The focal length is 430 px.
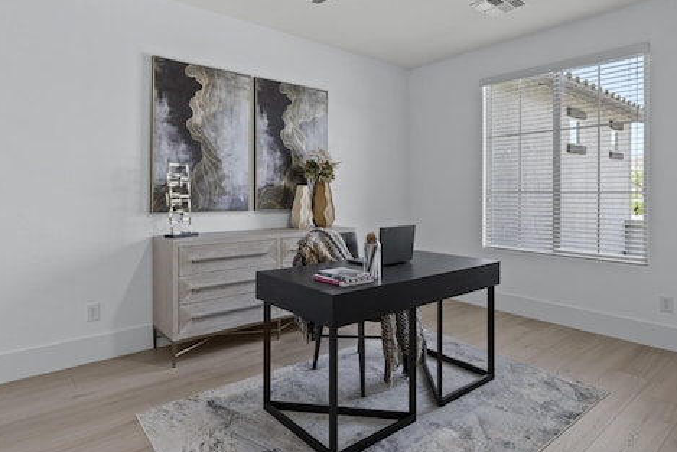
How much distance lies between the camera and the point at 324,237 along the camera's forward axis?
2.63m

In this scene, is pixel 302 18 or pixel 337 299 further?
pixel 302 18

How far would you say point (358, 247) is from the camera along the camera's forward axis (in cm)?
346

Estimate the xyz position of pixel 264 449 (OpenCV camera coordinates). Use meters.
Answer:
(-0.33, 1.02, 2.07)

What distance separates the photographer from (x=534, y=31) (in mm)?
3839

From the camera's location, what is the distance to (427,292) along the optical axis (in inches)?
87.0

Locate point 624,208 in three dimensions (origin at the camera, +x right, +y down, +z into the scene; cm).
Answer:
(234, -15, 347)

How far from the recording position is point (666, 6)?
3101mm

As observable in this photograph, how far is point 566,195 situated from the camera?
385 centimetres

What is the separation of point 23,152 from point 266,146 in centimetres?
173

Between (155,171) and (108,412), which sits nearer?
(108,412)

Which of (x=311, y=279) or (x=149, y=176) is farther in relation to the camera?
(x=149, y=176)

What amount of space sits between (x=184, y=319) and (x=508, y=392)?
2152mm

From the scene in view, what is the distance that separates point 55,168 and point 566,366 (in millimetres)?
3673

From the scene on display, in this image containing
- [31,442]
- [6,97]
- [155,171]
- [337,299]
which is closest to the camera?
[337,299]

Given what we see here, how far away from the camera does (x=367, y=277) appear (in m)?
2.06

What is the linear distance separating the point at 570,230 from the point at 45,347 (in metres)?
4.16

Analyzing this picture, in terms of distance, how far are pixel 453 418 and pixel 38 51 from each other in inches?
132

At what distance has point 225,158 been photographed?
11.9 feet

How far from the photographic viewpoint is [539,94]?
398cm

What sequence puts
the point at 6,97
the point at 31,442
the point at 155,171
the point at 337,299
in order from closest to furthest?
the point at 337,299 < the point at 31,442 < the point at 6,97 < the point at 155,171

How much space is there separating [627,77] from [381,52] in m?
2.29

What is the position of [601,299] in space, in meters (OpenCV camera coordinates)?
(2.21, 0.61, 3.61)
